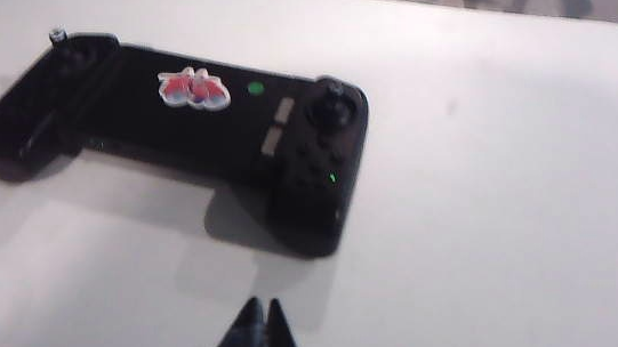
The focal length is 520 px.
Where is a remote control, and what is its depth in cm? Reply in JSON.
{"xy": [185, 134], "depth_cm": 30.2}
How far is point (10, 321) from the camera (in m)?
0.258
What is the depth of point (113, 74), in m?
0.331
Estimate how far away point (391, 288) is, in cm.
27.0
